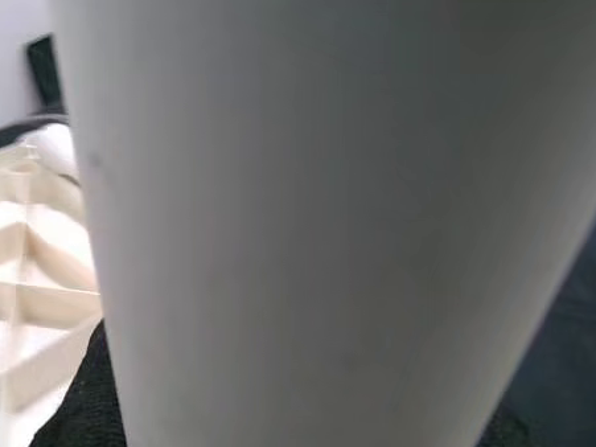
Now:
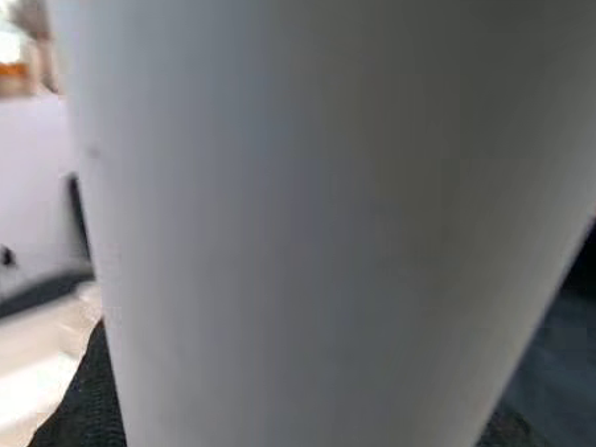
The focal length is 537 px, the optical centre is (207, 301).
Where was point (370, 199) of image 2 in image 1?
out of view
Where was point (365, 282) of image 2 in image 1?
out of view
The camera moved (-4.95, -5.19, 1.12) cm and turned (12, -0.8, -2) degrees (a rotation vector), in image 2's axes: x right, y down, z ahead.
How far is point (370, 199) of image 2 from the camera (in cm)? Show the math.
In image 1: out of view, so can't triangulate
Estimated depth ≈ 4.1 cm
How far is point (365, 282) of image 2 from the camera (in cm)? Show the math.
In image 1: out of view, so can't triangulate
Estimated depth ≈ 4.5 cm
